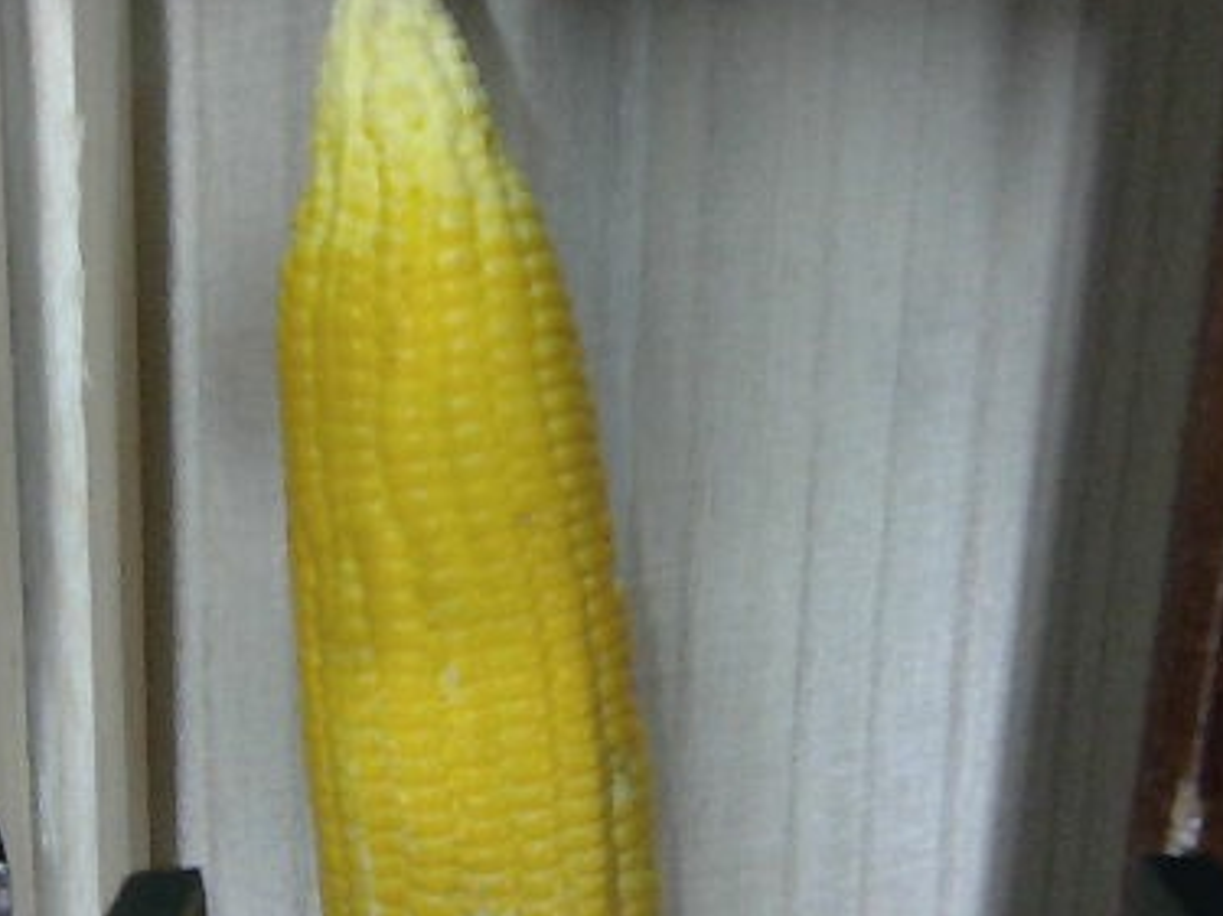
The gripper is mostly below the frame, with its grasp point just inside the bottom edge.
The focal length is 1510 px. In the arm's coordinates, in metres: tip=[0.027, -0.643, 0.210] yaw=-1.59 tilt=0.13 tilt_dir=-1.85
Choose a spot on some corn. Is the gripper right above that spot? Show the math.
Corn: at (477, 741)
Spot straight below the gripper: (588, 723)
Offset right in the image ≈ -0.015 m
Offset up in the image ≈ 0.000 m
Image right, in the arm's axes = (cos(yaw), sin(yaw)) = (cos(-1.59), sin(-1.59)) = (-0.019, -1.000)
Image up, in the arm's axes = (-sin(yaw), cos(yaw)) = (1.000, -0.019)
Move = offset right × image right + offset up × image up = -0.015 × (-0.019, -1.000) + 0.000 × (1.000, -0.019) = (0.000, 0.015) m
Goal = tip + move = (0.027, -0.643) + (0.000, 0.015) = (0.027, -0.628) m
Distance to move = √(0.000² + 0.015²) = 0.015 m
Lined up (within 0.02 m)? 0.015 < 0.02, so yes
